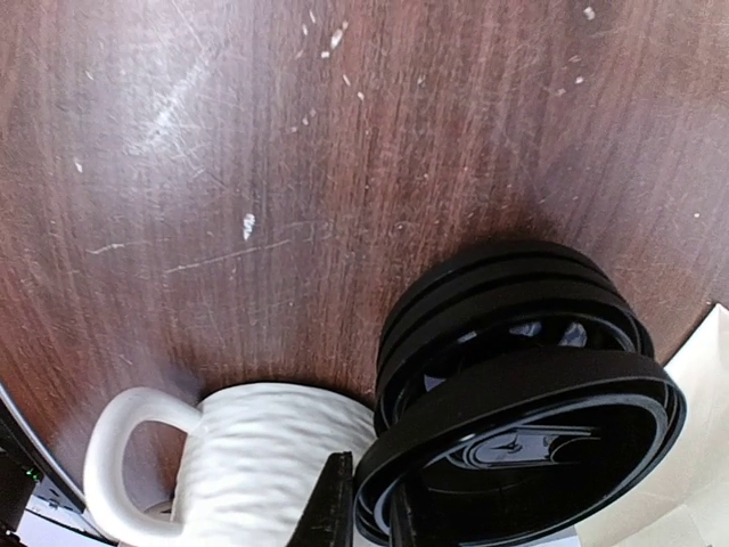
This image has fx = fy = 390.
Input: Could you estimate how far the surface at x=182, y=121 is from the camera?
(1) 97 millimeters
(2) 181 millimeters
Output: (1) 97 millimeters
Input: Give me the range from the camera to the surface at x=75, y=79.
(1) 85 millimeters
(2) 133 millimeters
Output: (1) 85 millimeters
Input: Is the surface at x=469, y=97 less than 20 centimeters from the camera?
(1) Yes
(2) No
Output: (1) Yes
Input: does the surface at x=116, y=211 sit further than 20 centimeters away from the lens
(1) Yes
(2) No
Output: (2) No
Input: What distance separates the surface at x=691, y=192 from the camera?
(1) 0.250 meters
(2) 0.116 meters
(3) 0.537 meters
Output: (2) 0.116 meters
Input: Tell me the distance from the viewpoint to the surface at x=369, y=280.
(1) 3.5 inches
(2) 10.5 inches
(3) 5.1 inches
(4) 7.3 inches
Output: (3) 5.1 inches
